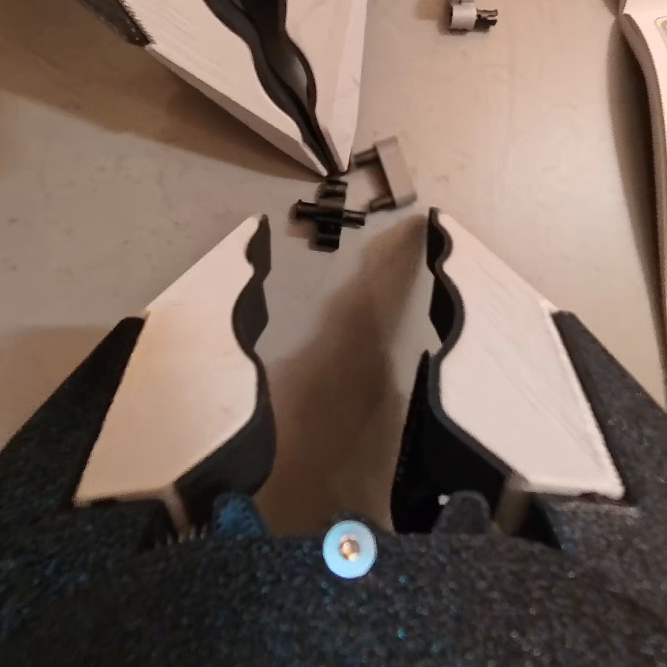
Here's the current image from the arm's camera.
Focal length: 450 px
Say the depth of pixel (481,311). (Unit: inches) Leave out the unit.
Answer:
3.6
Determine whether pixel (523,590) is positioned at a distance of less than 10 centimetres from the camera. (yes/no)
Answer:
yes
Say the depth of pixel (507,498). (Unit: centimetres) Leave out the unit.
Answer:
6.8
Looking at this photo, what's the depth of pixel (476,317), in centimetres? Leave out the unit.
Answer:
9.0
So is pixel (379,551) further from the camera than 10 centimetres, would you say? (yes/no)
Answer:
no
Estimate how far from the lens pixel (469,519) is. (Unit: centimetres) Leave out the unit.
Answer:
6.1
